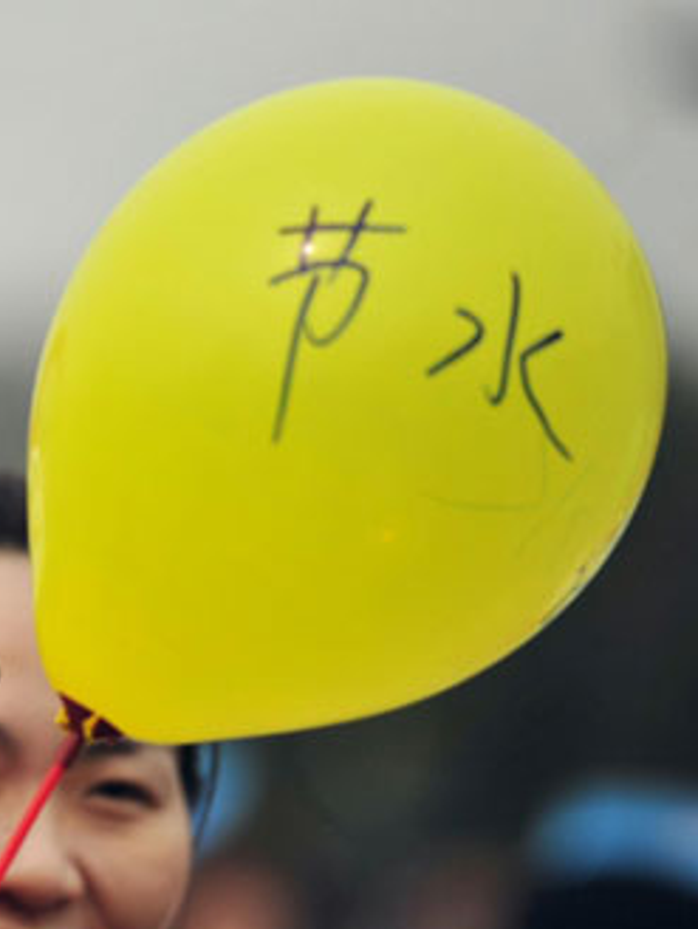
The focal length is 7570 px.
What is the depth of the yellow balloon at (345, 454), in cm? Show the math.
Edges: (340, 78), (336, 725)
True size ≈ 22.4 cm
Apparent size = √((340 − 336)² + (725 − 78)²) = 647 px
Distance = focal length × true size ÷ apparent size = 7570 × 22.4 ÷ 647 = 262.1 cm
